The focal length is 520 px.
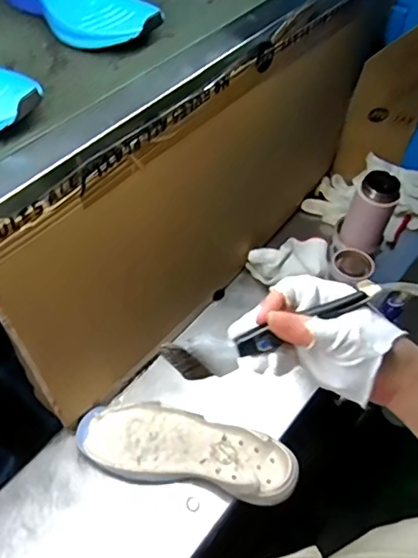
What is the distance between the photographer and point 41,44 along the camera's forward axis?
0.546 meters

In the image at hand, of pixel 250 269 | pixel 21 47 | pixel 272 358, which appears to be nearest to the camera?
pixel 272 358

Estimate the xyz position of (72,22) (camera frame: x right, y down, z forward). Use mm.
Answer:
(-147, -274, 549)

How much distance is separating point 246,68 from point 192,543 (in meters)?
0.570

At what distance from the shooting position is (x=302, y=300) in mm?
389

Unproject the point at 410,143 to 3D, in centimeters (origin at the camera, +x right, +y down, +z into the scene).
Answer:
(38.6, -26.1, 101.1)

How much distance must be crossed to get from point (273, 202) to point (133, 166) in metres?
0.504

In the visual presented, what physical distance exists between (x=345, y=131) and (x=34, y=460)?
749mm

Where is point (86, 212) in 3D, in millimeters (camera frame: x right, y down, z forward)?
(-204, -110, 863)

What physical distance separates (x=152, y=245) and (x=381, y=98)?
18.30 inches

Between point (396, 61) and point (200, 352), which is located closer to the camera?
point (200, 352)

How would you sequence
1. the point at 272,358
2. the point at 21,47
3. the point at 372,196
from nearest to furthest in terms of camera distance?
the point at 272,358
the point at 21,47
the point at 372,196

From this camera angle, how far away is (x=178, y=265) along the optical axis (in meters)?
0.903

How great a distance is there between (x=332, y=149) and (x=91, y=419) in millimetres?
637

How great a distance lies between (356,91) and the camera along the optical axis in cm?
88.5

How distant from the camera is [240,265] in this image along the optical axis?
0.917 m

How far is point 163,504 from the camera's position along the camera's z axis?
68.2 cm

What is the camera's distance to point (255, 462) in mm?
695

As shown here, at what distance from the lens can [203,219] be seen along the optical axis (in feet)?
2.943

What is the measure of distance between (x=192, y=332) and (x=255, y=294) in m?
0.123

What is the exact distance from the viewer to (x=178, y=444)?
0.714 metres

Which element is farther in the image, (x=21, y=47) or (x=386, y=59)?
(x=386, y=59)

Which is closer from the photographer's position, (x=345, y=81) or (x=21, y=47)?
(x=21, y=47)
